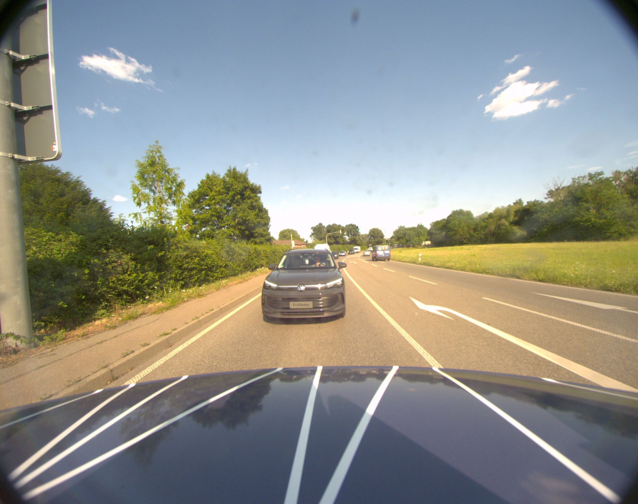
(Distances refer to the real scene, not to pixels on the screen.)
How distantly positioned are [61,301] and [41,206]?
11.3 metres

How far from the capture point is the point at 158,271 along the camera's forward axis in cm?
734

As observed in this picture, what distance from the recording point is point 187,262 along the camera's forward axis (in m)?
8.46

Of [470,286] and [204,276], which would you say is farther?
[204,276]

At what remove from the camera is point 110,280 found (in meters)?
5.61

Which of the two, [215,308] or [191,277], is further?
[191,277]

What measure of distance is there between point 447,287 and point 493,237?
292ft

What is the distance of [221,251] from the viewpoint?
40.8 ft

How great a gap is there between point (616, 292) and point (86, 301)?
46.1 ft

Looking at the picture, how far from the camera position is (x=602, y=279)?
7.62 m

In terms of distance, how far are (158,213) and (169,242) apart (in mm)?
7649

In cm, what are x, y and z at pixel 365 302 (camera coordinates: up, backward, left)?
(-153, -718, -145)

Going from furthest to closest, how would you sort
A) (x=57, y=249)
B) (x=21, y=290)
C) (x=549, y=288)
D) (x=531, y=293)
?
(x=549, y=288), (x=531, y=293), (x=57, y=249), (x=21, y=290)

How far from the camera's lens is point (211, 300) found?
7.59 meters

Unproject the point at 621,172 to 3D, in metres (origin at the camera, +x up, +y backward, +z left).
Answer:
(20.04, -54.98, -73.94)

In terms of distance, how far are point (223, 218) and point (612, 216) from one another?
205 feet

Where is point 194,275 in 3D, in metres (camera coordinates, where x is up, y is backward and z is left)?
(-0.80, -8.66, 4.87)

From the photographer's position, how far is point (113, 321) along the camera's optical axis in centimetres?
515

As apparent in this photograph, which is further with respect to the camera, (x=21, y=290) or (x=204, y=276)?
(x=204, y=276)

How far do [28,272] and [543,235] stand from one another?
7692 centimetres

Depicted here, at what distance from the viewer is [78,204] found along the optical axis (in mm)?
12556

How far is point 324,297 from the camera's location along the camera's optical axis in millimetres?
4405

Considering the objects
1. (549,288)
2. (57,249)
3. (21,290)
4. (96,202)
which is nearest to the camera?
(21,290)
